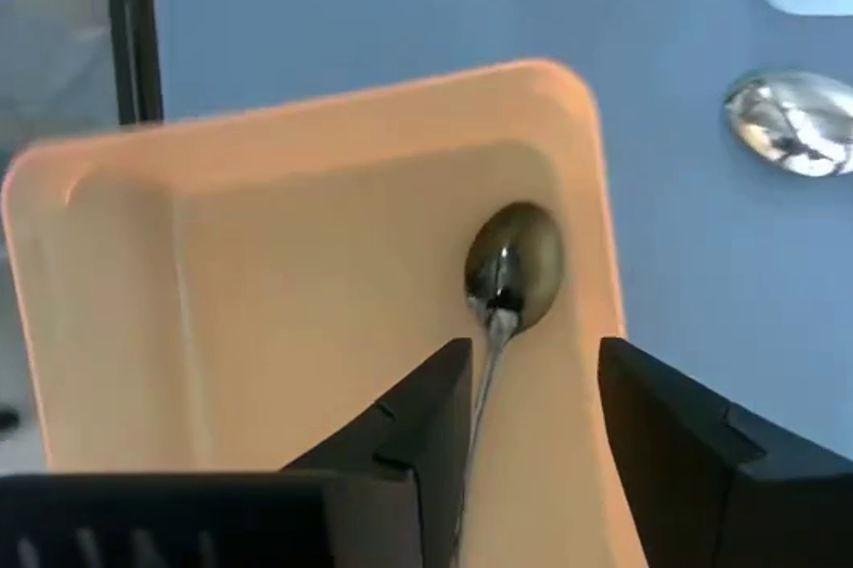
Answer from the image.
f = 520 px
Which way do you tap the shiny all-metal spoon at (511, 277), left or right in this view, to close the gap between it and the teal-handled spoon at (852, 144)?
Right.
With image x growing to the right, if the target is the teal-handled spoon at (852, 144) and the gripper is at the shiny all-metal spoon at (511, 277), is the error (target x minus gripper x) positive or negative?
Positive.
